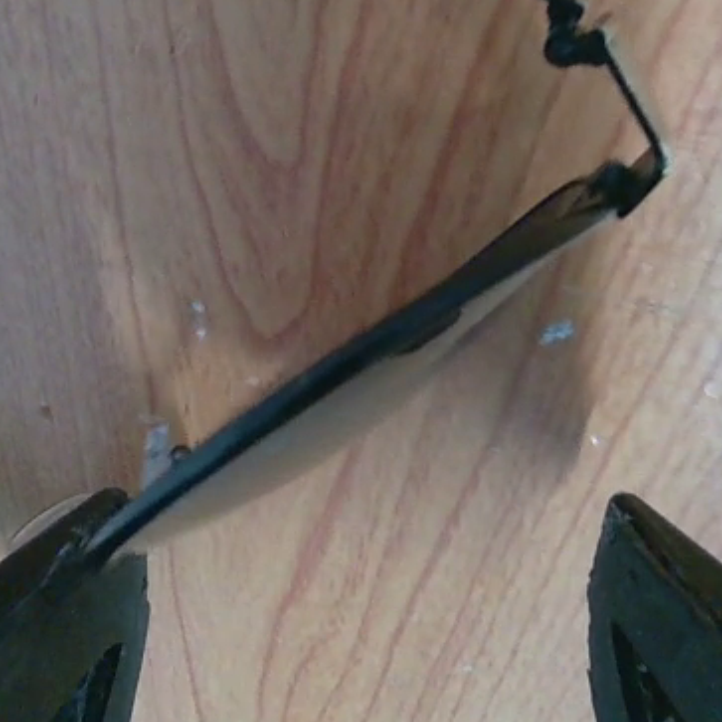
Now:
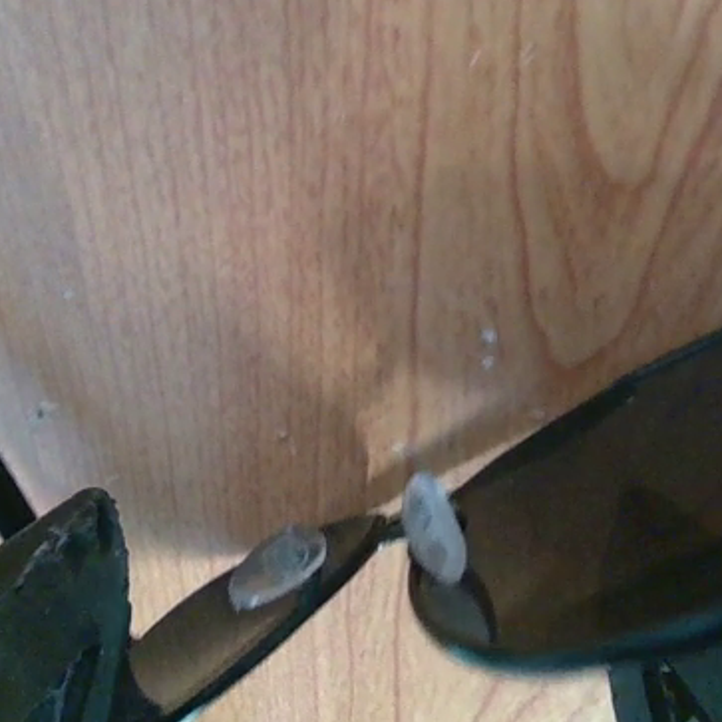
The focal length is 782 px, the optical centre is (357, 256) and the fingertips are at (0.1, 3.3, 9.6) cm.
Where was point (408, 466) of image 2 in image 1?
[154, 432]
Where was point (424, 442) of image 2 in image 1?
[164, 409]
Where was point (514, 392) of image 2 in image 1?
[229, 361]
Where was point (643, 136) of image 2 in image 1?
[288, 118]
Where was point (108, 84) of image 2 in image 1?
out of view
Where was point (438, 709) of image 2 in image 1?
[227, 672]
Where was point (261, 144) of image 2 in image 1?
out of view
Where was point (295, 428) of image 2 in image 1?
[51, 398]
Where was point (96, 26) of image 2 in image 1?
out of view
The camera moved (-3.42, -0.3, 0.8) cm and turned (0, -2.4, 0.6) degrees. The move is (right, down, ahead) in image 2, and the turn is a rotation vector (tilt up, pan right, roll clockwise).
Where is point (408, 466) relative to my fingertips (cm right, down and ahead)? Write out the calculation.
Match in image 1: (154, 432)
Lens distortion: small
Without the rotation = (154, 432) rotated by (0, 2.4, -0.6) degrees = (190, 432)
Parallax in x = 190 - 408 = -218 px
Pixels from centre = 190 - 357 = -167 px
Depth = (focal length * move right - pixels from centre * move ahead) / parallax = (782 * (-3.42) - (-167) * 0.8) / (-218) = (-2674.44 - (-133.6)) / (-218) = -2540.84 / (-218) = 11.7 cm
Right of the camera = (x - centre x) * depth / focal length = (408 - 357) * 11.7 / 782 = 0.8 cm
Down from the camera = (y - centre y) * depth / focal length = (466 - 256) * 11.7 / 782 = 3.1 cm
Offset = (right, down, depth) - fingertips = (0.8, 3.1, 11.7) - (0.1, 3.3, 9.6) = (0.7, -0.2, 2.1) cm
Between the fingers? no
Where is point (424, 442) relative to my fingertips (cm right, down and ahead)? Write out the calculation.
Match in image 1: (164, 409)
Lens distortion: small
Without the rotation = (164, 409) rotated by (0, 2.4, -0.6) degrees = (200, 409)
Parallax in x = 200 - 424 = -224 px
Pixels from centre = 200 - 357 = -157 px
Depth = (focal length * move right - pixels from centre * move ahead) / parallax = (782 * (-3.42) - (-157) * 0.8) / (-224) = (-2674.44 - (-125.6)) / (-224) = -2548.84 / (-224) = 11.4 cm
Right of the camera = (x - centre x) * depth / focal length = (424 - 357) * 11.4 / 782 = 1.0 cm
Down from the camera = (y - centre y) * depth / focal length = (442 - 256) * 11.4 / 782 = 2.7 cm
Offset = (right, down, depth) - fingertips = (1.0, 2.7, 11.4) - (0.1, 3.3, 9.6) = (0.9, -0.6, 1.8) cm
Between the fingers? no
